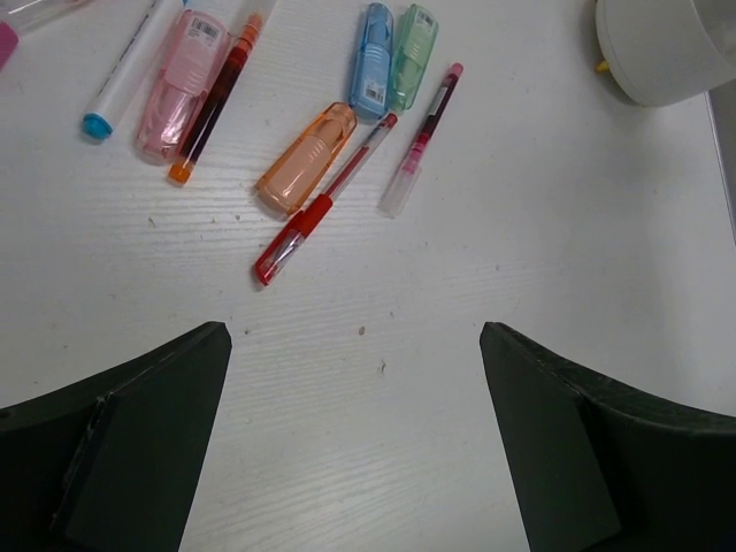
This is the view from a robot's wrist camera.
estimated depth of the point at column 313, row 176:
26 cm.
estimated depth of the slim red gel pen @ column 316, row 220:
26 cm.
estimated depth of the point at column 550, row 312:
37 cm.
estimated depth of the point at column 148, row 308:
22 cm.
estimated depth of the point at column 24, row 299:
19 cm.
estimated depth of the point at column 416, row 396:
29 cm.
